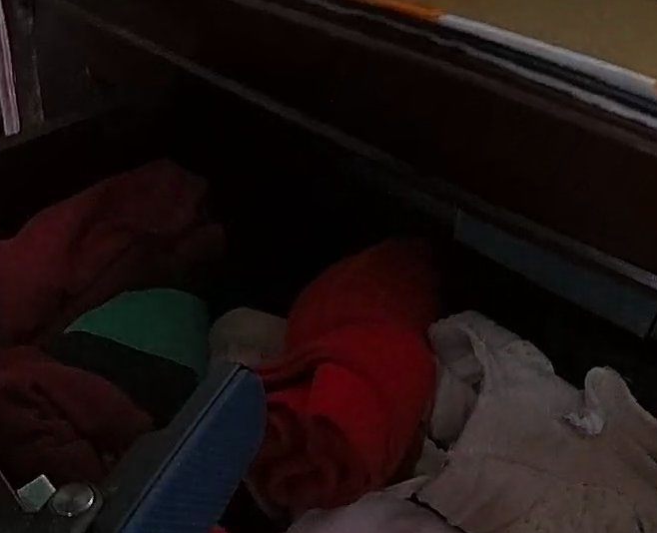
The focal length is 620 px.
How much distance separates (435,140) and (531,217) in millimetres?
40

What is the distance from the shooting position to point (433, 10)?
0.670 feet

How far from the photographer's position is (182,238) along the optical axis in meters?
0.292

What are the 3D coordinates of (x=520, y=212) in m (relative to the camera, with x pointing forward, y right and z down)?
(0.184, 0.060, -0.017)

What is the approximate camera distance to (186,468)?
0.091 m

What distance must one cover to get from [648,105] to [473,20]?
0.074m

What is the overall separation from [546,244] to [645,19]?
81 mm

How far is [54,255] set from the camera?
0.253 metres

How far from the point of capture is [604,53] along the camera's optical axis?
0.579 ft

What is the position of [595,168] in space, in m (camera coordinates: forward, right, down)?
(0.160, 0.075, -0.027)

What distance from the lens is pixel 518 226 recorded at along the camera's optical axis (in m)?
0.188

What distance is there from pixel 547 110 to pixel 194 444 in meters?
0.131

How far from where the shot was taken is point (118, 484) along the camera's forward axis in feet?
0.274

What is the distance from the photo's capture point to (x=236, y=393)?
109 millimetres

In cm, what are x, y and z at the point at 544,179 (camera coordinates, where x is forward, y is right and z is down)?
(17.2, 6.4, -2.6)

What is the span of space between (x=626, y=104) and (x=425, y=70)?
64 mm

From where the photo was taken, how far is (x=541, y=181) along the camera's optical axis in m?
0.173

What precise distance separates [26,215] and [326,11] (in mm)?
174
